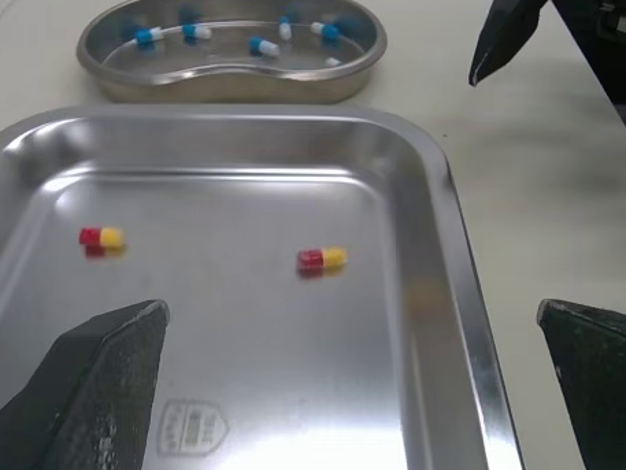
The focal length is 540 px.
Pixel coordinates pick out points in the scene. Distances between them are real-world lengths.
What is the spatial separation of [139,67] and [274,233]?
0.517ft

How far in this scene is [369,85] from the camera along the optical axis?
1.088 feet

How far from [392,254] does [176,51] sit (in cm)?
20.8

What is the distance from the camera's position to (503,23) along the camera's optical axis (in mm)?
240

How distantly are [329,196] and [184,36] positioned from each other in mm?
177

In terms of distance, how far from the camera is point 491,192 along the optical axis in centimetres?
26.8

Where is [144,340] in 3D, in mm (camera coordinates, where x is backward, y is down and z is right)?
(-88, 17, -28)

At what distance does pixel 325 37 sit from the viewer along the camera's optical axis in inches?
14.08

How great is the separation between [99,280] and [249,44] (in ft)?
0.653

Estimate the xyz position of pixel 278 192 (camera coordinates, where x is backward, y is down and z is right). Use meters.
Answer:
(-0.264, -0.020, -0.017)

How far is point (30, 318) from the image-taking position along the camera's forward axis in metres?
0.215

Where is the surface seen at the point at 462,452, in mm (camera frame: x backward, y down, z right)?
(-161, 66, 46)

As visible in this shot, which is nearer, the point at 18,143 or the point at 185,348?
the point at 185,348

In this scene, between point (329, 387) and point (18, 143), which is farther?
point (18, 143)

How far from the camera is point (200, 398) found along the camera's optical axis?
0.191 m

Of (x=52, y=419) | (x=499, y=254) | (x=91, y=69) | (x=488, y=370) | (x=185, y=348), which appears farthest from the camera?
(x=91, y=69)

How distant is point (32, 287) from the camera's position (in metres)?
0.225

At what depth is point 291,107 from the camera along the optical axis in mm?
271

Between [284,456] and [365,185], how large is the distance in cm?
13.7

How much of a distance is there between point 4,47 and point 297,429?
336 mm

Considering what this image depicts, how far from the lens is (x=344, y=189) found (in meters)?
0.264

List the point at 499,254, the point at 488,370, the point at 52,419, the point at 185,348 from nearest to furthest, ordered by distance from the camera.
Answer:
the point at 52,419, the point at 488,370, the point at 185,348, the point at 499,254
